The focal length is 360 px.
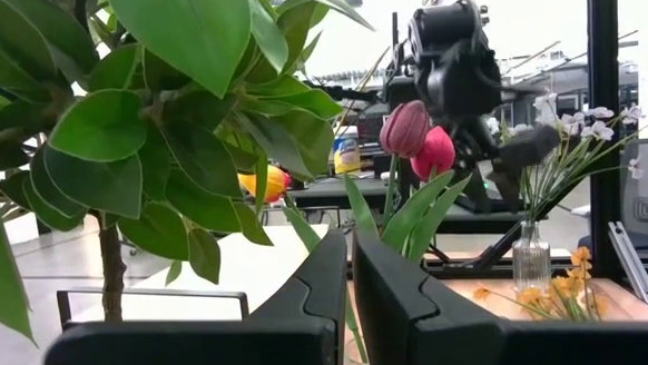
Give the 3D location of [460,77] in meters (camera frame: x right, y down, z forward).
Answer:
(0.136, -0.105, 0.362)

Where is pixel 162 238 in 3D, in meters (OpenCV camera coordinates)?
(-0.055, 0.019, 0.121)

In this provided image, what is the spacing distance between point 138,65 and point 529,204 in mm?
683

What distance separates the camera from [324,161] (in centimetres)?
12.6

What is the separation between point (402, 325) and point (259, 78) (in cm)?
9.0

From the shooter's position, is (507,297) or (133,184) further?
(507,297)

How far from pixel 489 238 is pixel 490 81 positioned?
63.6 cm

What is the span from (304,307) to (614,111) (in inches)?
28.54

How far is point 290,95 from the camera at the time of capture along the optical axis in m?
0.128

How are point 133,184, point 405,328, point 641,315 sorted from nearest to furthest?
point 405,328
point 133,184
point 641,315

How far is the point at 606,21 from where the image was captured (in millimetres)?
574

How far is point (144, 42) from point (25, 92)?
50 millimetres

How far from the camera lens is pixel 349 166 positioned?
1374 mm

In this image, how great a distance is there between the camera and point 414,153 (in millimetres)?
306

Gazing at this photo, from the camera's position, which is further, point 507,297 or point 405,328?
point 507,297

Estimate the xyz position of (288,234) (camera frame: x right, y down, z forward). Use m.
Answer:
(-0.063, 0.092, 0.642)

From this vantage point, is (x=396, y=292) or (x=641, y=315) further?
(x=641, y=315)

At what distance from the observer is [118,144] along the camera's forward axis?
0.280 feet

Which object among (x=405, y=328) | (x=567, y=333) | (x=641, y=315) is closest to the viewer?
(x=567, y=333)

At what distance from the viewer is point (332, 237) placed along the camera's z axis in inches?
3.92

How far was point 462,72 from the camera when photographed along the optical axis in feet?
1.182

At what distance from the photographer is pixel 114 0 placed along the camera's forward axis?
6.2 centimetres
